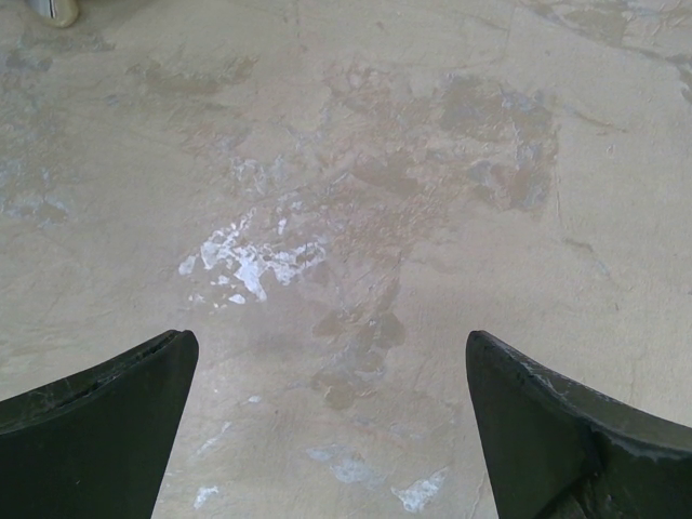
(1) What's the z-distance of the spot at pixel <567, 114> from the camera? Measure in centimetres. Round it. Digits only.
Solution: 28
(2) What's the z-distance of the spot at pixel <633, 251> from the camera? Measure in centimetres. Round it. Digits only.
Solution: 27
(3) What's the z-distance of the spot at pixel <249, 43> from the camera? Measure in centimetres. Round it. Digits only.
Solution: 28
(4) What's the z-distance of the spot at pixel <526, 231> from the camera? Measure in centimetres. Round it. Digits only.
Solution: 27
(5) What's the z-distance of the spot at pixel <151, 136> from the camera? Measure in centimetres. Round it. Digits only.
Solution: 27
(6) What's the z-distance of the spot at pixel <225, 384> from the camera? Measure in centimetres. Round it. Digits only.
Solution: 24
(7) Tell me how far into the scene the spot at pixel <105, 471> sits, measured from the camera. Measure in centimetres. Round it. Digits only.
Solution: 9
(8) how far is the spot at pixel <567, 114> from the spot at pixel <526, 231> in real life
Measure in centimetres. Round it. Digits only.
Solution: 8
